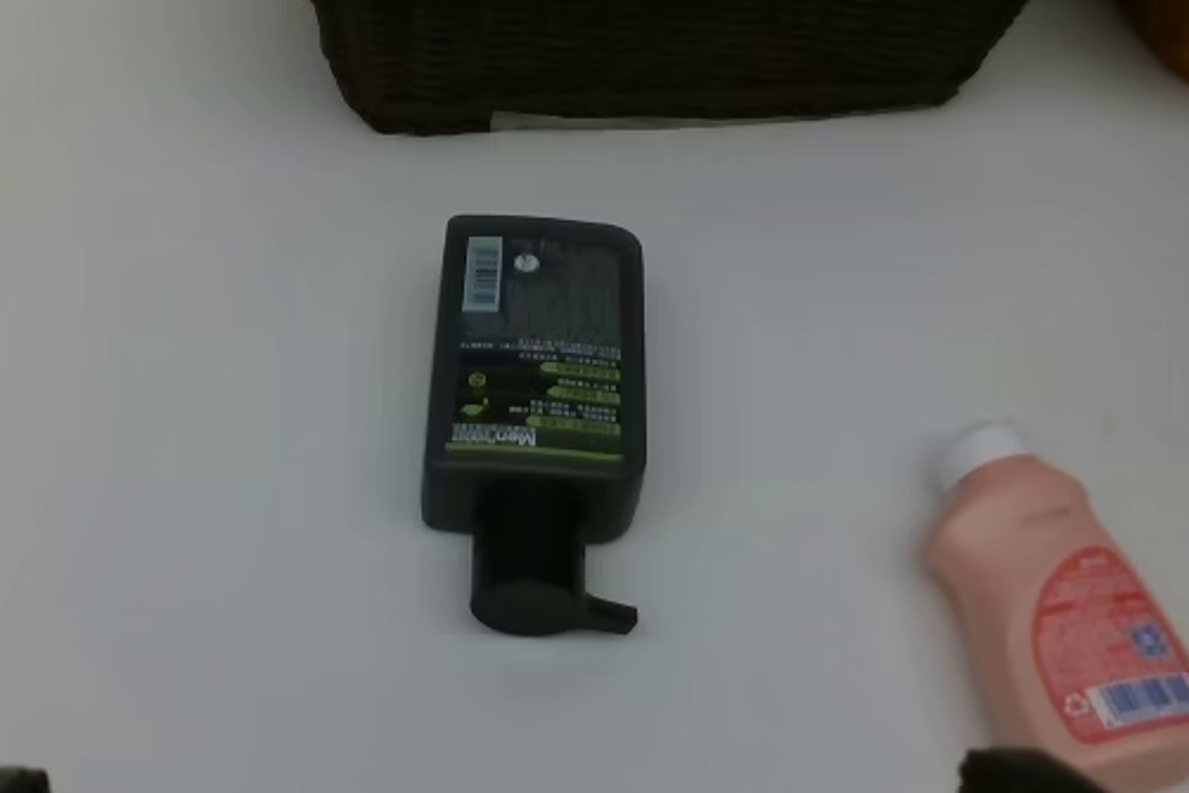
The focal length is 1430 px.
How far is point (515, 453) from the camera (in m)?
0.404
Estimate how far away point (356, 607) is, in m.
0.414
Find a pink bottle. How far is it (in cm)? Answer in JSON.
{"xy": [1085, 671], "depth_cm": 37.7}
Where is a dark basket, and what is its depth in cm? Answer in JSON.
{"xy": [477, 1], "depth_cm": 47.1}
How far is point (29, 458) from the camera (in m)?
0.435
